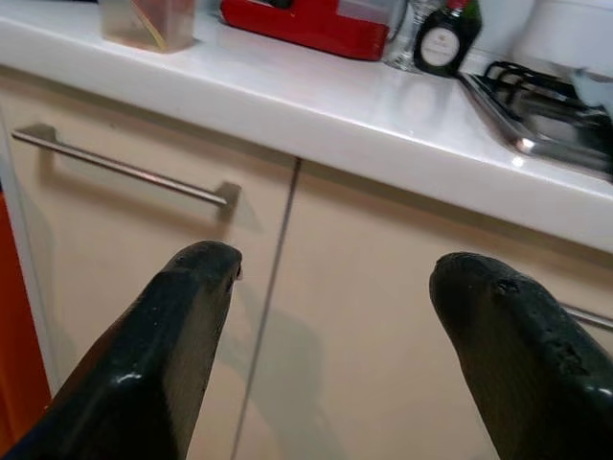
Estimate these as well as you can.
Q: depth of point (243,402)
A: It's roughly 18.1 in from the lens.
Q: Find the depth of point (471,257).
A: It's 3.6 in away.
Q: is point (146,248) behind point (133,147) depth-wise
A: Yes.
Q: What is the distance between the camera and point (241,193)?
A: 12.5 in from the camera.
Q: Along the viewing direction, how far away is point (21,193)?
A: 15.4 in from the camera.
Q: Now find how far point (304,321) is from point (146,248).
A: 6.7 in
Q: What is the distance between the camera and point (304,321)?
A: Roughly 14.8 in.
